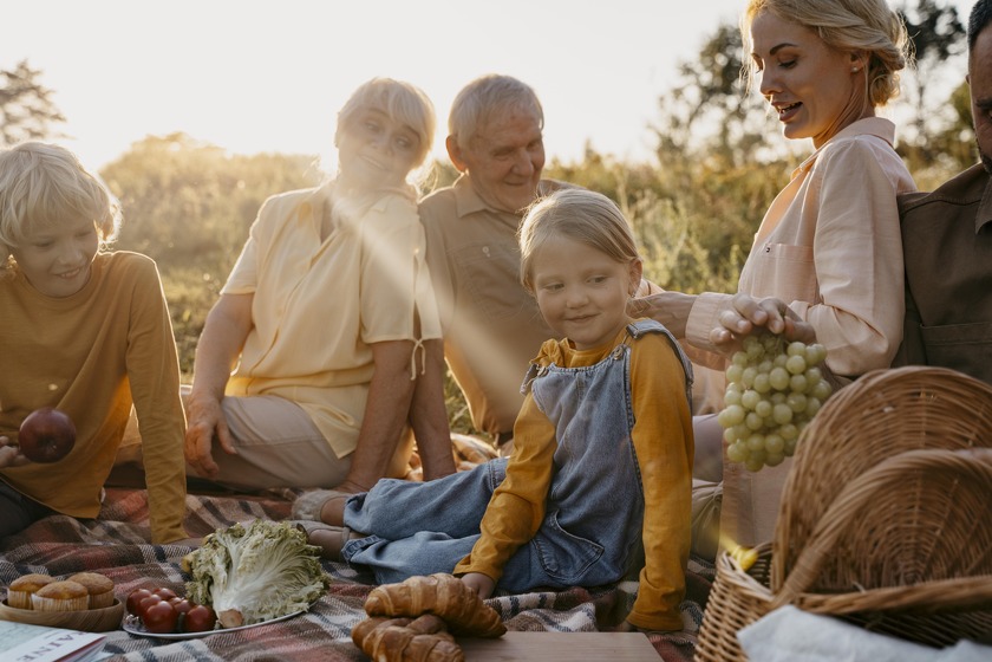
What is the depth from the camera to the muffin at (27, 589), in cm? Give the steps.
Edge pixels: (41, 574), (13, 607)
Physical span across the view ≈ 12.2 cm
Span in pixels = √((41 − 13)² + (607 − 574)²) = 43 px
Focal length ≈ 1010 px
Distance = focal length × physical span ÷ span in pixels = 1010 × 12.2 ÷ 43 = 286.6 cm
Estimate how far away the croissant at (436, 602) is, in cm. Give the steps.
Edge pixels: (365, 601), (505, 628)
Physical span across the view ≈ 36.9 cm
Span in pixels = √((505 − 365)² + (628 − 601)²) = 143 px
Distance = focal length × physical span ÷ span in pixels = 1010 × 36.9 ÷ 143 = 260.6 cm
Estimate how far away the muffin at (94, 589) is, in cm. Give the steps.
Edge pixels: (70, 580), (112, 580)
Physical span across the view ≈ 12.0 cm
Span in pixels = 112 − 70 = 42 px
Distance = focal length × physical span ÷ span in pixels = 1010 × 12.0 ÷ 42 = 288.6 cm
